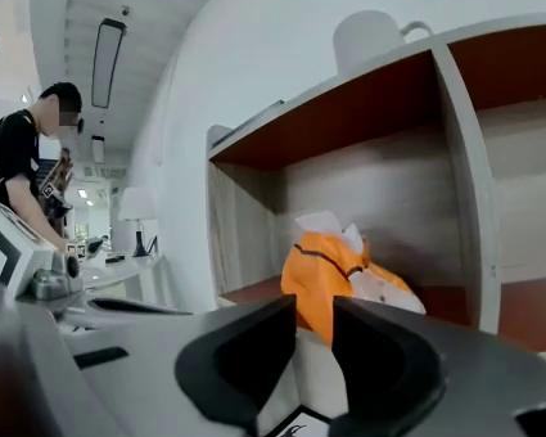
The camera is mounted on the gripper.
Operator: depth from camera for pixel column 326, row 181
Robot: About 11.4 in
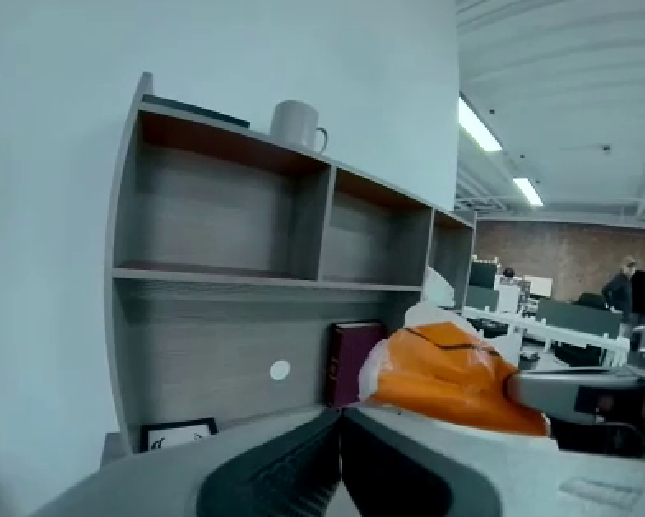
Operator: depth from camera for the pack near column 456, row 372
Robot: About 6.1 in
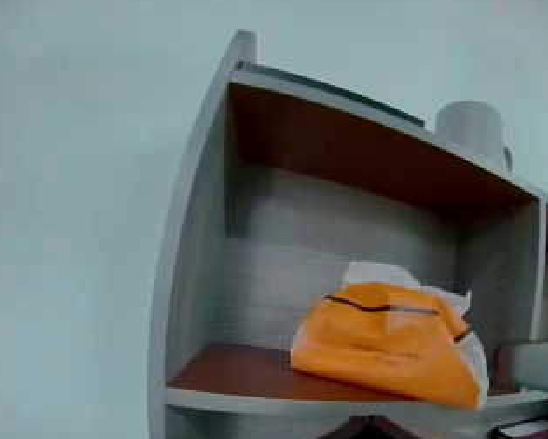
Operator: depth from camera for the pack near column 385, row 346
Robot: About 6.4 in
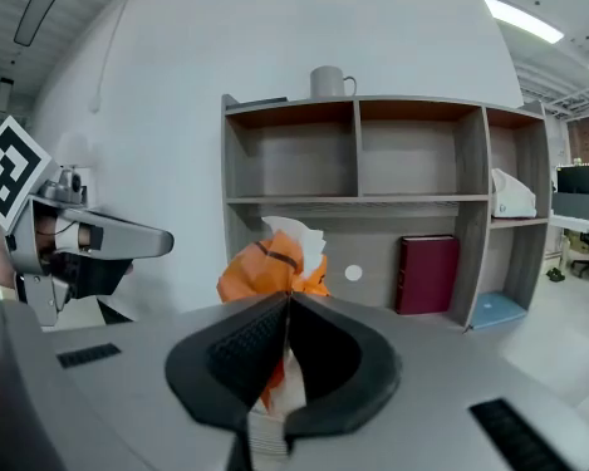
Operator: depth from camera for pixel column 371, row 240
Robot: About 20.3 in
